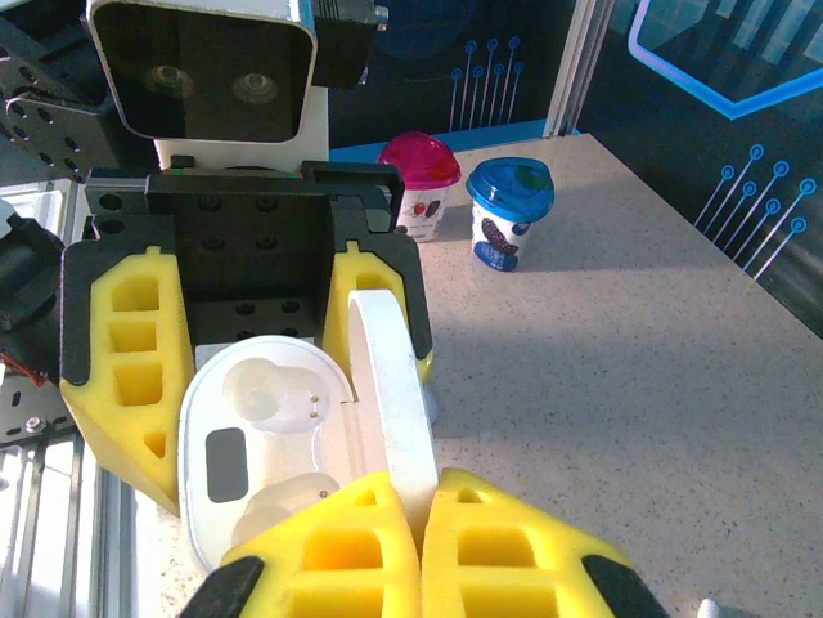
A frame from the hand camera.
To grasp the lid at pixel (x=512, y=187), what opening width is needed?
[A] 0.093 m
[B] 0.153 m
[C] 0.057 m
[A]
